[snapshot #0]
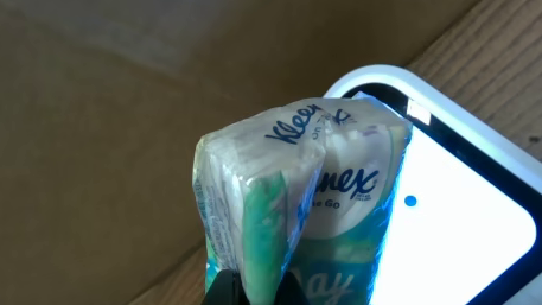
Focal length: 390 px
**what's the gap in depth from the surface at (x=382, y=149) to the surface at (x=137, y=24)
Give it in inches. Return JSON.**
{"answer_in": 2.8}

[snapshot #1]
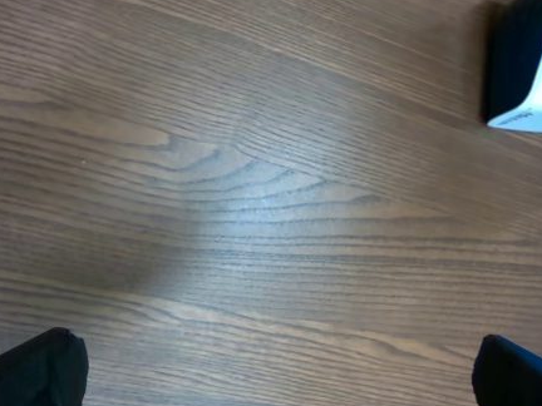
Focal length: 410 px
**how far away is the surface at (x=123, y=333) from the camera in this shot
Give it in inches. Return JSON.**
{"answer_in": 11.9}

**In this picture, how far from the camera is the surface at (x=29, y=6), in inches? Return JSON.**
{"answer_in": 11.2}

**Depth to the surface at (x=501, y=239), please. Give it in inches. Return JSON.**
{"answer_in": 15.7}

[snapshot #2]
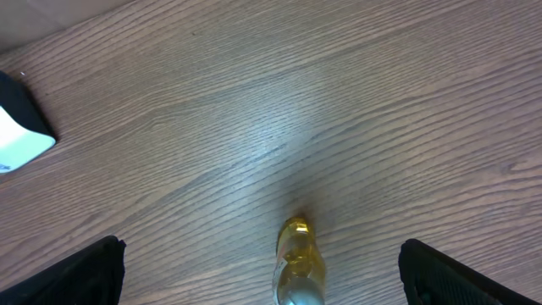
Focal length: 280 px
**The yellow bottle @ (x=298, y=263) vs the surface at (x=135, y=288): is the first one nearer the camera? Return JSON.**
{"answer": true}

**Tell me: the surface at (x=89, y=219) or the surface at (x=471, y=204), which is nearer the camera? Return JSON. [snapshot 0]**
{"answer": "surface at (x=471, y=204)"}

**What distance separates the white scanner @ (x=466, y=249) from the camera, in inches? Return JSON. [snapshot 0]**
{"answer_in": 5.1}

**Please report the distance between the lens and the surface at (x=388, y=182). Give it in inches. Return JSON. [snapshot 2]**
{"answer_in": 13.2}

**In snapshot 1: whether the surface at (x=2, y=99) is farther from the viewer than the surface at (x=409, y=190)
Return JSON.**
{"answer": false}

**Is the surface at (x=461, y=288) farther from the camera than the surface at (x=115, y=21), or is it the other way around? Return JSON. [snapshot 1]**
{"answer": "surface at (x=461, y=288)"}

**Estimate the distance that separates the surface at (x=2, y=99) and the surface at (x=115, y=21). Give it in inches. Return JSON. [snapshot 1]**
{"answer_in": 3.8}

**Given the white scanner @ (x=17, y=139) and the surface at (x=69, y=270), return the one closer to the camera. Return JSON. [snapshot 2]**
{"answer": "surface at (x=69, y=270)"}

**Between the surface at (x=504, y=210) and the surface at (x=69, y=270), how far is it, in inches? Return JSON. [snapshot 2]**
{"answer_in": 16.6}

